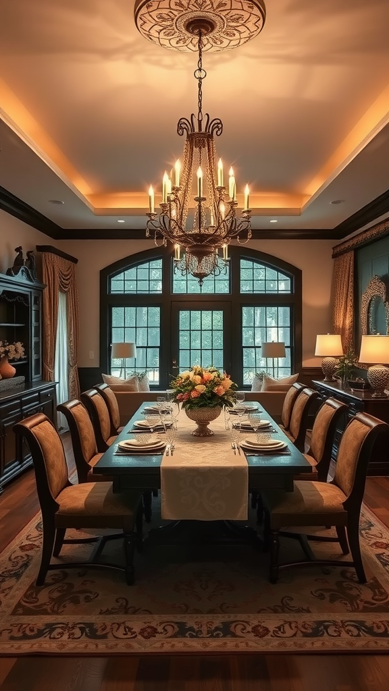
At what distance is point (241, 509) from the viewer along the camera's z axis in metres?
2.46

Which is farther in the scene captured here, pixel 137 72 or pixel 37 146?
pixel 37 146

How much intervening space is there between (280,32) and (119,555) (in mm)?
3348

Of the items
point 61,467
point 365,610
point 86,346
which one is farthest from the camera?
point 86,346

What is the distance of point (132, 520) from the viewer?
256cm

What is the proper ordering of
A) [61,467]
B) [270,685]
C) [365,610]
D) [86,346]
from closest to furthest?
[270,685] < [365,610] < [61,467] < [86,346]

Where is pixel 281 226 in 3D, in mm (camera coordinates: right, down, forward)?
(1273, -1749, 6793)

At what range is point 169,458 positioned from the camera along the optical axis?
8.31 feet

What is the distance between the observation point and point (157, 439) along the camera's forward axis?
292 cm

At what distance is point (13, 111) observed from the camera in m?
3.66

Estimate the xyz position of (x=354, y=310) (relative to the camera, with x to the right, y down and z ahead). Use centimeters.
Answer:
(224, -50, 646)

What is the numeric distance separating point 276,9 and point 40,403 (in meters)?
4.10

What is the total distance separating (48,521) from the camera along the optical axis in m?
2.58

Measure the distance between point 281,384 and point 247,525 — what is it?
2903 mm

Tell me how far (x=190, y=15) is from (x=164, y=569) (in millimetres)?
3086

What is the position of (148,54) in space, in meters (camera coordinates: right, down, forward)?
(-0.30, -1.86, 2.96)

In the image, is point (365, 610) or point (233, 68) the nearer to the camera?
point (365, 610)

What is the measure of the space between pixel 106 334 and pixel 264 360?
251 centimetres

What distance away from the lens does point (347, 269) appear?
6.51 metres

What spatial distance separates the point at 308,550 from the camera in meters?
2.87

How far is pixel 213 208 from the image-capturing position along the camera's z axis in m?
3.25

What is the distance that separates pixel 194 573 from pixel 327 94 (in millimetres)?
3415
